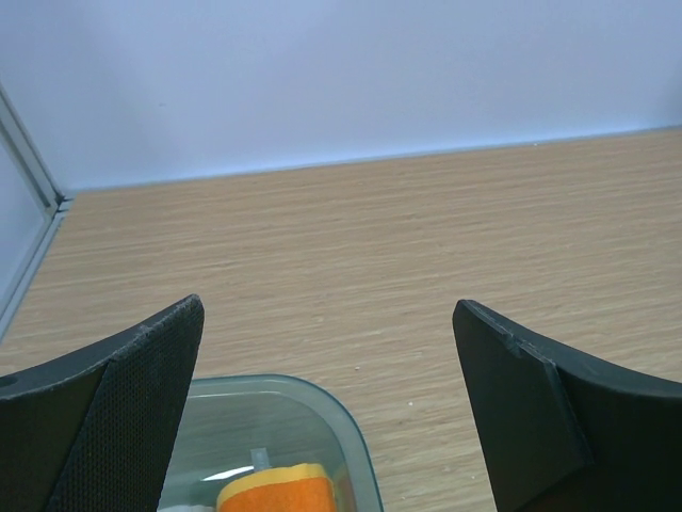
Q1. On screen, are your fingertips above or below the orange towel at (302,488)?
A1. Above.

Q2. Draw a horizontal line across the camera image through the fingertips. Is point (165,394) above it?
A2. No.

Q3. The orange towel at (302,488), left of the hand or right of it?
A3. Left.

